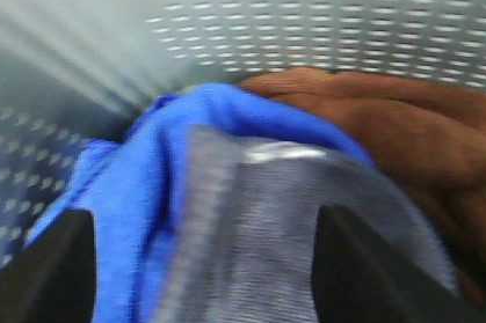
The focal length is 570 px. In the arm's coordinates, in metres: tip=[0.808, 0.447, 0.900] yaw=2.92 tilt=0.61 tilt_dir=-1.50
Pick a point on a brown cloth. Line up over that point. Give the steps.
Brown cloth: pixel (436, 146)
Where the gripper would land: (240, 241)
Error right in the image ~ 0.071 m
Error up in the image ~ 0.035 m
Image right, in the arm's axes = (cos(yaw), sin(yaw)) = (cos(2.92), sin(2.92)) = (-0.976, 0.220)
Image up, in the arm's axes = (-sin(yaw), cos(yaw)) = (-0.220, -0.976)
Move = error right * image right + error up * image up = 0.071 * (-0.976, 0.220) + 0.035 * (-0.220, -0.976) = (-0.077, -0.019) m
Target = tip + move = (0.808, 0.447) + (-0.077, -0.019) = (0.731, 0.428) m
Distance to move = sqrt((-0.077)**2 + (-0.019)**2) = 0.079 m
Already lined up (within 0.02 m)? 0.079 >= 0.02, so no
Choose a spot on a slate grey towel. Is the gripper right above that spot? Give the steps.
Slate grey towel: pixel (263, 274)
Where the gripper would land: (240, 241)
Error right in the image ~ 0.008 m
Error up in the image ~ -0.011 m
Image right, in the arm's axes = (cos(yaw), sin(yaw)) = (cos(2.92), sin(2.92)) = (-0.976, 0.220)
Image up, in the arm's axes = (-sin(yaw), cos(yaw)) = (-0.220, -0.976)
Move = error right * image right + error up * image up = 0.008 * (-0.976, 0.220) + (-0.011) * (-0.220, -0.976) = (-0.005, 0.012) m
Target = tip + move = (0.808, 0.447) + (-0.005, 0.012) = (0.803, 0.459) m
Distance to move = sqrt((-0.005)**2 + 0.012**2) = 0.013 m
Lined up (within 0.02 m)? 0.013 < 0.02, so yes
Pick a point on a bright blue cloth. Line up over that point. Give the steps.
Bright blue cloth: pixel (171, 137)
Where the gripper would land: (240, 241)
Error right in the image ~ -0.024 m
Error up in the image ~ 0.036 m
Image right, in the arm's axes = (cos(yaw), sin(yaw)) = (cos(2.92), sin(2.92)) = (-0.976, 0.220)
Image up, in the arm's axes = (-sin(yaw), cos(yaw)) = (-0.220, -0.976)
Move = error right * image right + error up * image up = -0.024 * (-0.976, 0.220) + 0.036 * (-0.220, -0.976) = (0.016, -0.040) m
Target = tip + move = (0.808, 0.447) + (0.016, -0.040) = (0.824, 0.407) m
Distance to move = sqrt(0.016**2 + (-0.040)**2) = 0.043 m
Already lined up (within 0.02 m)? 0.043 >= 0.02, so no
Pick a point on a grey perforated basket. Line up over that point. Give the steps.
Grey perforated basket: pixel (66, 20)
Where the gripper would land: (240, 241)
Error right in the image ~ -0.052 m
Error up in the image ~ 0.069 m
Image right, in the arm's axes = (cos(yaw), sin(yaw)) = (cos(2.92), sin(2.92)) = (-0.976, 0.220)
Image up, in the arm's axes = (-sin(yaw), cos(yaw)) = (-0.220, -0.976)
Move = error right * image right + error up * image up = -0.052 * (-0.976, 0.220) + 0.069 * (-0.220, -0.976) = (0.036, -0.079) m
Target = tip + move = (0.808, 0.447) + (0.036, -0.079) = (0.844, 0.368) m
Distance to move = sqrt(0.036**2 + (-0.079)**2) = 0.087 m
Already lined up (within 0.02 m)? 0.087 >= 0.02, so no
